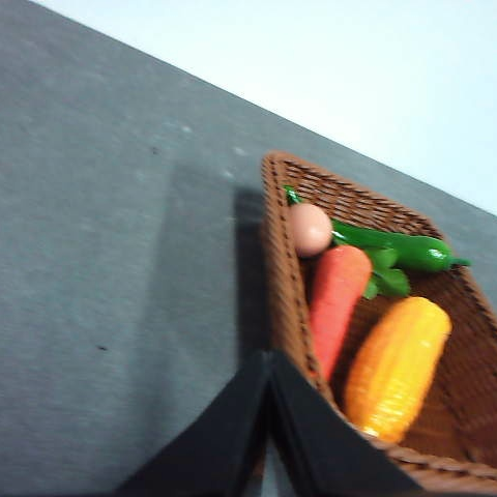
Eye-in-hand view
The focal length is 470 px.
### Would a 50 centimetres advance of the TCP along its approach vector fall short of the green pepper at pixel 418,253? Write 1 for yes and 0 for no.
0

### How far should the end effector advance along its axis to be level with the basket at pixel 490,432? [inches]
Around 5.6 inches forward.

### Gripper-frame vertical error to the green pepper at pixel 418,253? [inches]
Shift 3.0 inches down.

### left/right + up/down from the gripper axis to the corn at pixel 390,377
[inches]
In the tool frame, pointing the fingers straight at the corn at pixel 390,377 calls for a shift of 2.6 inches right and 3.5 inches down.

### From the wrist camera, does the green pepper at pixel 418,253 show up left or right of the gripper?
Right!

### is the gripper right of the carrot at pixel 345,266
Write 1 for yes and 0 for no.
0

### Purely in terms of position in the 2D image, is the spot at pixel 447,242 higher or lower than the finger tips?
The spot at pixel 447,242 is higher in the 2D image.

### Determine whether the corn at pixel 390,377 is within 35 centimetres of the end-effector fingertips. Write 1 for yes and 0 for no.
1

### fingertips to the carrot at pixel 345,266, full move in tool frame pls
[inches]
Move 2.1 inches right, 2.4 inches down and 8.2 inches forward.

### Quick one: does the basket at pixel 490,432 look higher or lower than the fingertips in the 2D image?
The basket at pixel 490,432 is lower in the 2D image.

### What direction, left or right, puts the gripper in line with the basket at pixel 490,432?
right

